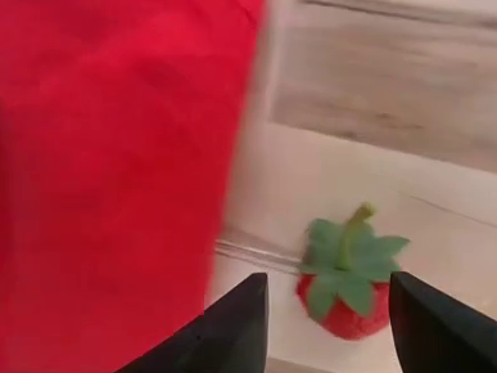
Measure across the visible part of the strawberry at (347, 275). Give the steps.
Physical size ≈ 4.4 cm
Edge pixels: (333, 333), (366, 203)
Apparent size = √((366 - 333)² + (333 - 203)²) = 134 px
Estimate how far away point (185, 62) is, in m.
0.108
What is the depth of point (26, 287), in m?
0.112
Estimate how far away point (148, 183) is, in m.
0.113
